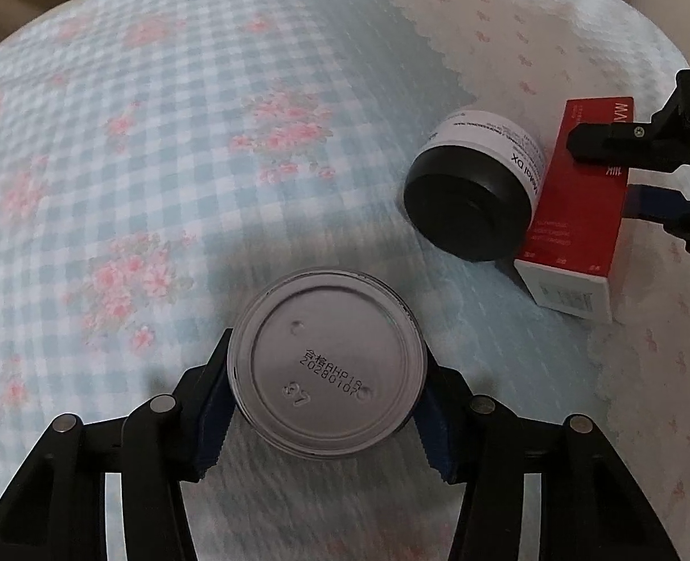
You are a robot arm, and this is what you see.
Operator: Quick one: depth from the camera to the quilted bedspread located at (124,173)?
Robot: I'd estimate 151mm.
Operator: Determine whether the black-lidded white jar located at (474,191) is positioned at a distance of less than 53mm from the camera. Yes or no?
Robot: No.
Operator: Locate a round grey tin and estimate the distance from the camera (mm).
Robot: (326,363), 93mm
